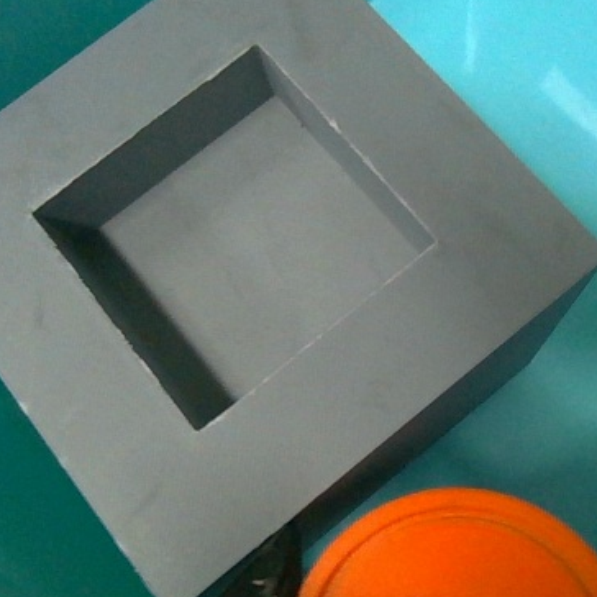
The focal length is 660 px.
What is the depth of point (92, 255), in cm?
11.9
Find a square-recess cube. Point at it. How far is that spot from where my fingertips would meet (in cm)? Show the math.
Where the fingertips would meet: pixel (439, 538), depth ≈ 10.0 cm
Square-recess cube: pixel (240, 251), depth ≈ 12.2 cm
Ahead = object depth − fingertip depth = 12.2 − 10.0 = 2.2 cm
Right of the fingertips ≈ -3.5 cm
Down from the fingertips ≈ -4.9 cm
Total distance = √(ahead² + right² + down²) = √(2.2² + (-3.5)² + (-4.9)²) = 6.4 cm
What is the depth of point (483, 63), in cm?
20.4
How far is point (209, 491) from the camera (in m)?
0.101
